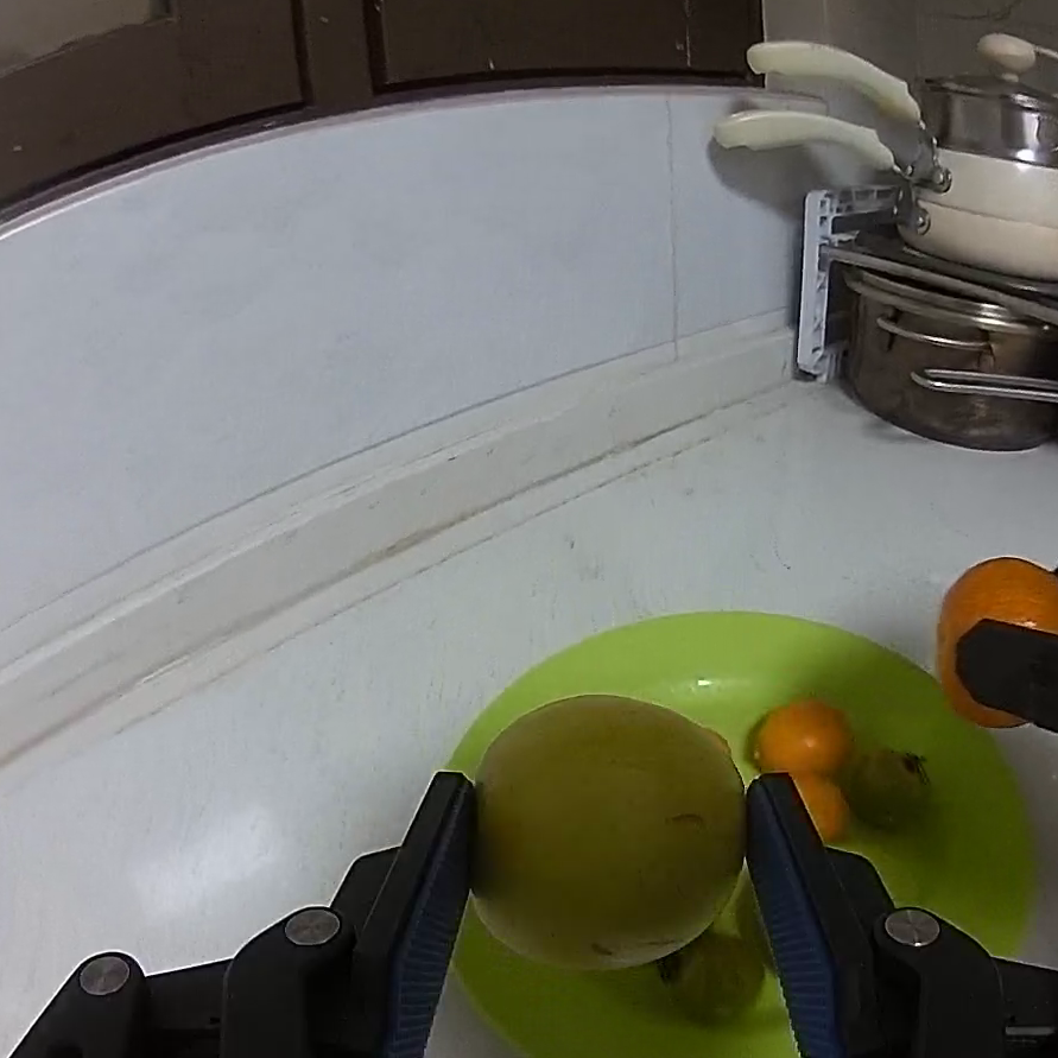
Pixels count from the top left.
The distance separating the large yellow-green fruit at [608, 844] and the yellow fruit at [799, 737] is roughly 6.9 in.
For the large yellow-green fruit at [608, 844], the width is 1.6 in.
To fit around the yellow fruit at [799, 737], the fingers should spread 1.4 in.
From the lens, the large yellow-green fruit at [608, 844] is about 3.8 in away.
The range from the camera to the green plate is 7.5 in.
